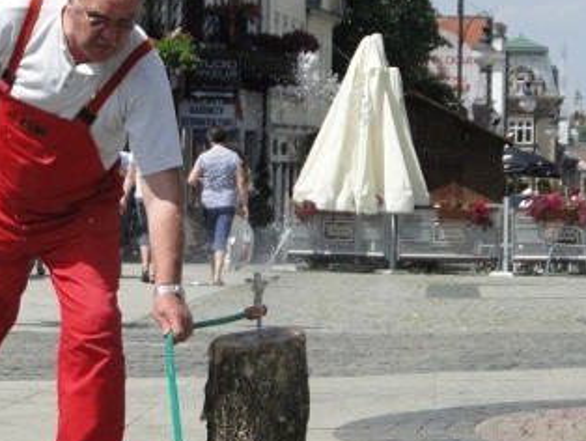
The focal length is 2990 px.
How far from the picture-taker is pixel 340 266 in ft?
134

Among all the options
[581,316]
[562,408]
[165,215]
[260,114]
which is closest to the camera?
[165,215]

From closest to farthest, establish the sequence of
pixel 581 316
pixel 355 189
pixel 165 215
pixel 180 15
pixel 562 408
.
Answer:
pixel 165 215 → pixel 562 408 → pixel 581 316 → pixel 355 189 → pixel 180 15

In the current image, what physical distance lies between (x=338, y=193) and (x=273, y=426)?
101 feet

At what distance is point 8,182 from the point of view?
370 inches

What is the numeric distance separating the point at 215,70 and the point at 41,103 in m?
45.4

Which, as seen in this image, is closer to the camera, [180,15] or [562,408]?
[562,408]

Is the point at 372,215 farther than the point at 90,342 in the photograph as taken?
Yes

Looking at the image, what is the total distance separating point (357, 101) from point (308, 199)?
1.64 metres

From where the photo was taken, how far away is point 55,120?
9.24m

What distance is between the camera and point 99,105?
30.2 ft

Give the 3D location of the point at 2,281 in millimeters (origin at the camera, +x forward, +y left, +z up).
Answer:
(9580, 926, -194)

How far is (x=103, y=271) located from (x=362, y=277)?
28490 mm

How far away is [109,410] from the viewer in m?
9.41

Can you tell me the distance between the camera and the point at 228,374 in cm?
957

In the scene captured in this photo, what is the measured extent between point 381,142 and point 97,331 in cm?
3144

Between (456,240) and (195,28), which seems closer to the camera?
(456,240)

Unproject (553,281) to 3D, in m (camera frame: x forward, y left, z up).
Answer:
(38.01, -3.31, -0.77)

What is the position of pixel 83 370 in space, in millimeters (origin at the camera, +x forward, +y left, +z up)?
(9369, 655, -469)

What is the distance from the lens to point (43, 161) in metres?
9.29

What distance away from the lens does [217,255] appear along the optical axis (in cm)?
3257

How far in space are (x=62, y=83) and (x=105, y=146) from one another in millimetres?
269

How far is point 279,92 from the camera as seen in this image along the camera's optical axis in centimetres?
7429
